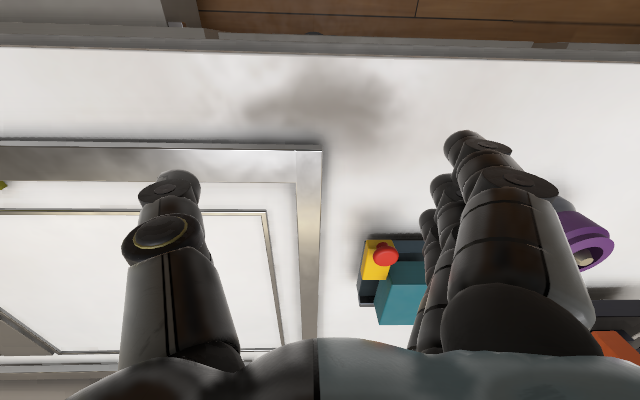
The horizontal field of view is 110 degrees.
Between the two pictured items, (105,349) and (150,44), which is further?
(105,349)

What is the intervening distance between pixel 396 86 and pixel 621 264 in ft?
1.649

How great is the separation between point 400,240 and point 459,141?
22.3 cm

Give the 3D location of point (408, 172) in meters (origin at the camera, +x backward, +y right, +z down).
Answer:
(-0.267, 0.105, -0.033)

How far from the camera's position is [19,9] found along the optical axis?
621mm

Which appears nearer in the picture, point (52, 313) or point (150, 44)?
point (150, 44)

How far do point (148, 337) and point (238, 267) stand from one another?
1.031ft

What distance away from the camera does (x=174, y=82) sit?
0.685ft

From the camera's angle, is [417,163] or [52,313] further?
[52,313]

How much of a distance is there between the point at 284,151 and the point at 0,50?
0.251 m

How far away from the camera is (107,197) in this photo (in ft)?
0.909

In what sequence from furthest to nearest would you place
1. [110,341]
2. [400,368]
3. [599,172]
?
[110,341]
[599,172]
[400,368]

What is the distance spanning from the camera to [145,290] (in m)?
0.072

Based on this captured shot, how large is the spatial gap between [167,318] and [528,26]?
1465mm

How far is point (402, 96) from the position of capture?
22.0 centimetres

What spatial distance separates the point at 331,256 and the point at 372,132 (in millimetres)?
195

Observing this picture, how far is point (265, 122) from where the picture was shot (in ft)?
0.758

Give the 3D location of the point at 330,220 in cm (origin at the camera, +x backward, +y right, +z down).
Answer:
(-30.6, 1.4, 2.8)

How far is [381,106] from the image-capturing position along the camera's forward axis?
22.5 cm

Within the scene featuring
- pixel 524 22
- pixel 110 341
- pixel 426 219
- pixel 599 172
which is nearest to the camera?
pixel 426 219

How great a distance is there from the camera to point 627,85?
21.9cm

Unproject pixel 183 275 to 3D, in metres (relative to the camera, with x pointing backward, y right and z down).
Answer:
(-0.077, -0.047, 0.026)

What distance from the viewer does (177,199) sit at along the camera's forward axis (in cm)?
11.8
